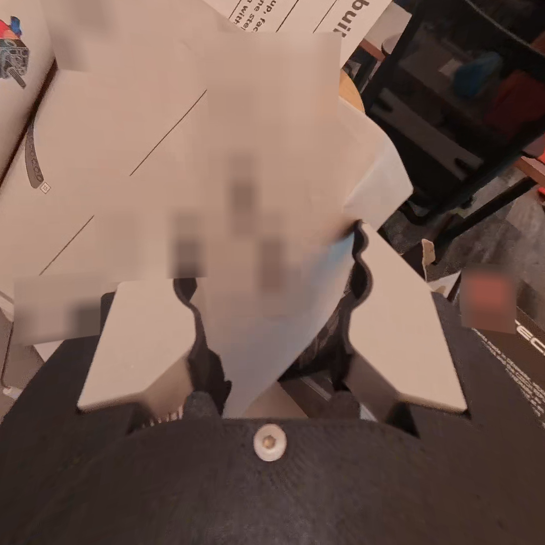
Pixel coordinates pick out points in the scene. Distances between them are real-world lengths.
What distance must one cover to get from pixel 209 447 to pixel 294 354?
103mm

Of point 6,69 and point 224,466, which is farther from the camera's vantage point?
point 6,69

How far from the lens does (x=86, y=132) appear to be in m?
0.151

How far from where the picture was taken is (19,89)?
0.156 m

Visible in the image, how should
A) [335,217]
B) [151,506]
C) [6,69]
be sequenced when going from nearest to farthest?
[151,506]
[335,217]
[6,69]

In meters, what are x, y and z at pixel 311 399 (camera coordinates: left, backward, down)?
(-0.044, -0.325, 0.139)

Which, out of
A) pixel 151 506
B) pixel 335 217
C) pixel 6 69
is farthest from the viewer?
pixel 6 69

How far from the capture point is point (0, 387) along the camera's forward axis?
0.957ft

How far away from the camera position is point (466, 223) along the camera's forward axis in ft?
4.869

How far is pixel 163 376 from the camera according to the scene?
66mm

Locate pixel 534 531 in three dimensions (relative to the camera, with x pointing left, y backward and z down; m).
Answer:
(-0.040, -0.046, 0.039)

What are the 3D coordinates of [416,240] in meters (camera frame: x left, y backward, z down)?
(-0.818, -1.560, -0.187)

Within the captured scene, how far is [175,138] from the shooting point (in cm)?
13.8

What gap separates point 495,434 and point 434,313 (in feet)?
0.104

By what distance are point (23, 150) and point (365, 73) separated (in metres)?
1.874

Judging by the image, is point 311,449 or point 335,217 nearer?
point 311,449

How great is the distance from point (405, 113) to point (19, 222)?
104.8cm

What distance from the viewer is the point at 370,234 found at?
0.117 m

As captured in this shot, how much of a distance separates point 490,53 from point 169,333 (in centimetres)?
90.3

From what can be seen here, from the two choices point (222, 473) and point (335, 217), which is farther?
point (335, 217)

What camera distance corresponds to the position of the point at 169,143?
13.9 centimetres

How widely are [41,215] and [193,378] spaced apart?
6.20 inches

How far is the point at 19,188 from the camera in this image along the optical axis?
0.540 feet
